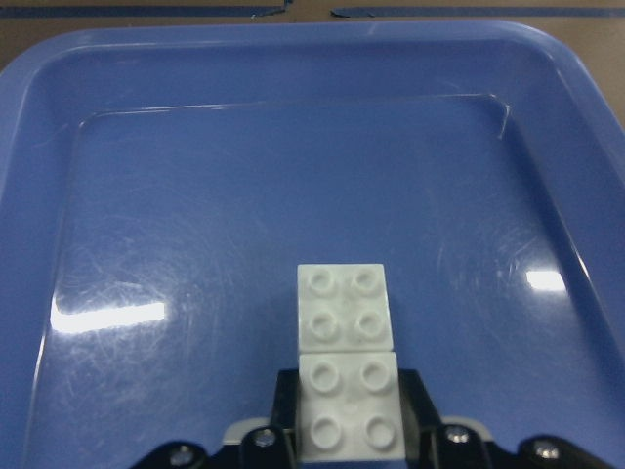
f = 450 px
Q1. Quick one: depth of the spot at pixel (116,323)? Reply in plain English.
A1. 17.0cm.

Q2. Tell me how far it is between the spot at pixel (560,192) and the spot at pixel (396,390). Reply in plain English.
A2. Around 12.9cm, point to point.

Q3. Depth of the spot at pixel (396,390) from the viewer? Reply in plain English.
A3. It's roughly 13.9cm from the lens.

